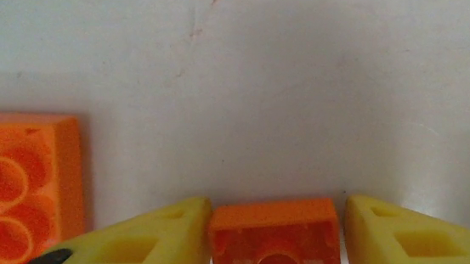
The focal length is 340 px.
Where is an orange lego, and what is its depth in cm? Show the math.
Position in the image: (273, 246)
Opposite edges: (212, 252), (338, 245)
Span in pixels = sqrt((338 - 212)^2 + (252 - 245)^2) = 126 px
Physical span ≈ 3.0 cm
Depth = focal length * physical span / span in pixels = 340 * 3.0 / 126 = 8.1 cm
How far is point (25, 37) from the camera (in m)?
0.089
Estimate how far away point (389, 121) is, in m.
0.090
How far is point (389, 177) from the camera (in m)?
0.092
